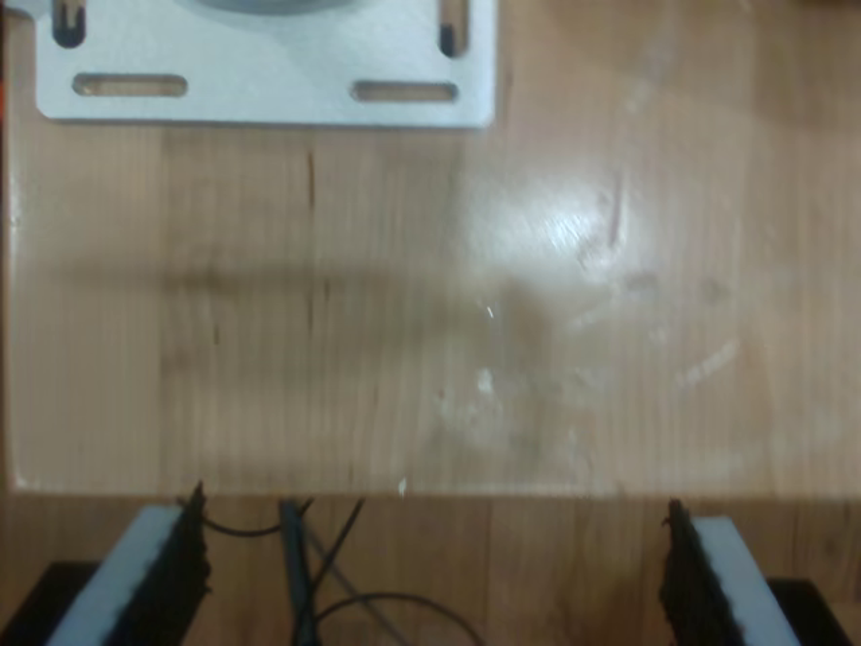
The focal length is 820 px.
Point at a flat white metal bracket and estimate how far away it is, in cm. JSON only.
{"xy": [269, 67], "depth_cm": 22.7}
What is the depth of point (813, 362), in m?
0.256
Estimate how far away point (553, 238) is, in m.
0.245
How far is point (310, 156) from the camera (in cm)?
23.5
